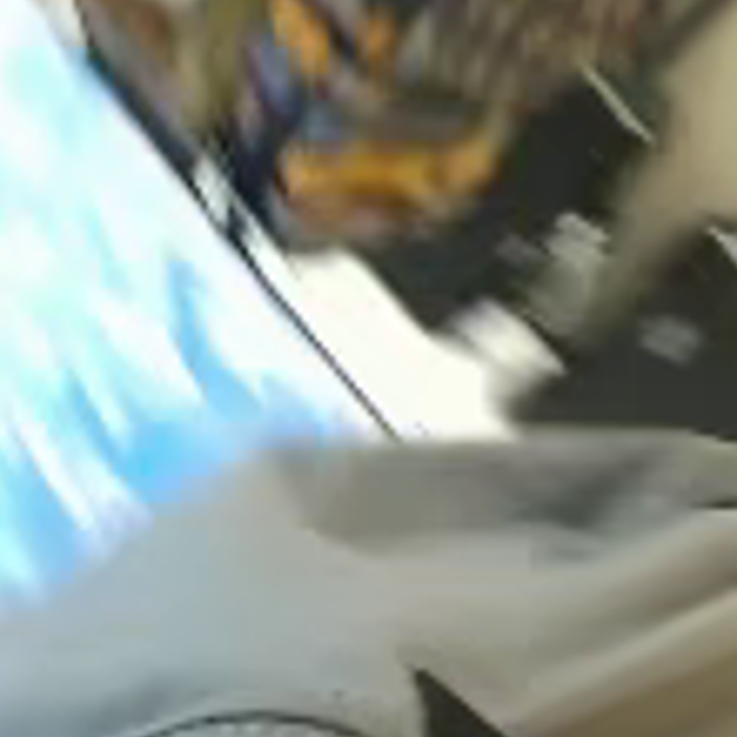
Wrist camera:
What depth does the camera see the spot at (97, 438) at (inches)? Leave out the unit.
35.7

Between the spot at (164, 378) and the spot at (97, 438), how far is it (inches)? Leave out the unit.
3.4

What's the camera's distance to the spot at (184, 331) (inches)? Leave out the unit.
40.3

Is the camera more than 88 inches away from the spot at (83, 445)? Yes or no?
no

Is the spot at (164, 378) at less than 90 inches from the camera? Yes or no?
yes

